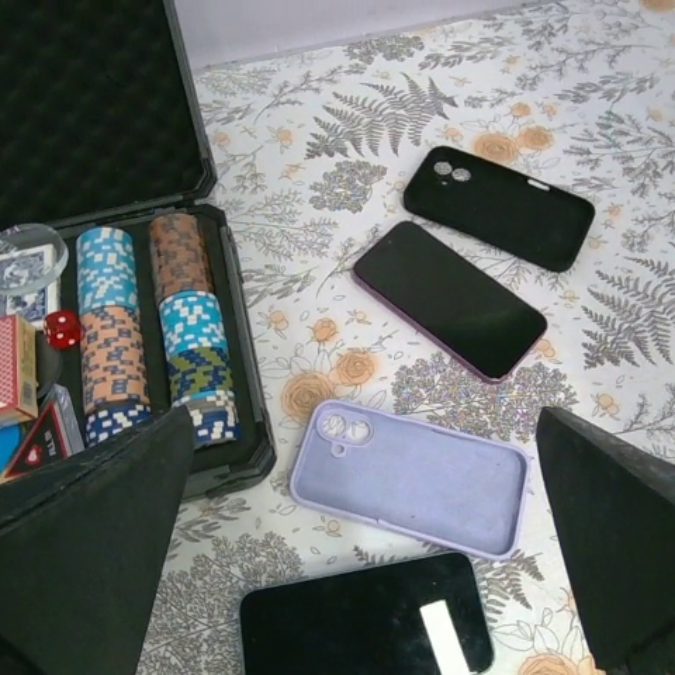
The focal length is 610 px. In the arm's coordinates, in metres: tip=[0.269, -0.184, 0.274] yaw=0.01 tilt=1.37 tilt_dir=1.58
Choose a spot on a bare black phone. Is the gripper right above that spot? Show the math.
Bare black phone: at (363, 620)
Spot straight below the gripper: (361, 572)
Gap right in the picture ≈ 0.002 m
Gap up in the picture ≈ -0.027 m
Picture right, in the arm's axes = (cos(yaw), sin(yaw)) = (cos(0.01), sin(0.01)) = (1.000, 0.010)
Picture up, in the arm's axes = (-sin(yaw), cos(yaw)) = (-0.010, 1.000)
Move = gap right · picture right + gap up · picture up = 0.002 · (1.000, 0.010) + (-0.027) · (-0.010, 1.000) = (0.002, -0.027) m
Target = tip + move = (0.269, -0.184) + (0.002, -0.027) = (0.271, -0.211) m
Distance to move = √(0.002² + (-0.027)²) = 0.027 m
Lined up (within 0.02 m)? 0.027 ≥ 0.02, so no
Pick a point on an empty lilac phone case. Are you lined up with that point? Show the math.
Empty lilac phone case: at (412, 478)
Spot straight below the gripper: (361, 572)
Gap right in the picture ≈ 0.035 m
Gap up in the picture ≈ 0.061 m
Picture right, in the arm's axes = (cos(yaw), sin(yaw)) = (cos(0.01), sin(0.01)) = (1.000, 0.010)
Picture up, in the arm's axes = (-sin(yaw), cos(yaw)) = (-0.010, 1.000)
Move = gap right · picture right + gap up · picture up = 0.035 · (1.000, 0.010) + 0.061 · (-0.010, 1.000) = (0.034, 0.061) m
Target = tip + move = (0.269, -0.184) + (0.034, 0.061) = (0.303, -0.123) m
Distance to move = √(0.034² + 0.061²) = 0.070 m
Lined up (within 0.02 m)? 0.070 ≥ 0.02, so no
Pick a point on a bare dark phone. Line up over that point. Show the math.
Bare dark phone: at (450, 298)
Spot straight below the gripper: (361, 572)
Gap right in the picture ≈ 0.068 m
Gap up in the picture ≈ 0.198 m
Picture right, in the arm's axes = (cos(yaw), sin(yaw)) = (cos(0.01), sin(0.01)) = (1.000, 0.010)
Picture up, in the arm's axes = (-sin(yaw), cos(yaw)) = (-0.010, 1.000)
Move = gap right · picture right + gap up · picture up = 0.068 · (1.000, 0.010) + 0.198 · (-0.010, 1.000) = (0.066, 0.199) m
Target = tip + move = (0.269, -0.184) + (0.066, 0.199) = (0.335, 0.015) m
Distance to move = √(0.066² + 0.199²) = 0.210 m
Lined up to begin with (within 0.02 m)? 0.210 ≥ 0.02, so no
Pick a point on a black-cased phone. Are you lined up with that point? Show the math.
Black-cased phone: at (498, 208)
Spot straight below the gripper: (361, 572)
Gap right in the picture ≈ 0.115 m
Gap up in the picture ≈ 0.290 m
Picture right, in the arm's axes = (cos(yaw), sin(yaw)) = (cos(0.01), sin(0.01)) = (1.000, 0.010)
Picture up, in the arm's axes = (-sin(yaw), cos(yaw)) = (-0.010, 1.000)
Move = gap right · picture right + gap up · picture up = 0.115 · (1.000, 0.010) + 0.290 · (-0.010, 1.000) = (0.112, 0.291) m
Target = tip + move = (0.269, -0.184) + (0.112, 0.291) = (0.381, 0.107) m
Distance to move = √(0.112² + 0.291²) = 0.312 m
Lined up (within 0.02 m)? 0.312 ≥ 0.02, so no
